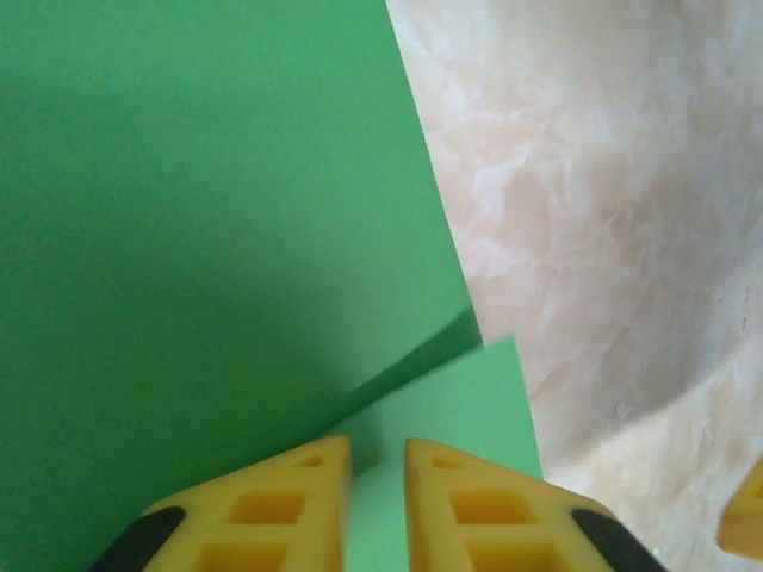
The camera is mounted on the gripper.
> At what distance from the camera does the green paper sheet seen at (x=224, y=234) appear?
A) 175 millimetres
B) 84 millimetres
B) 84 millimetres
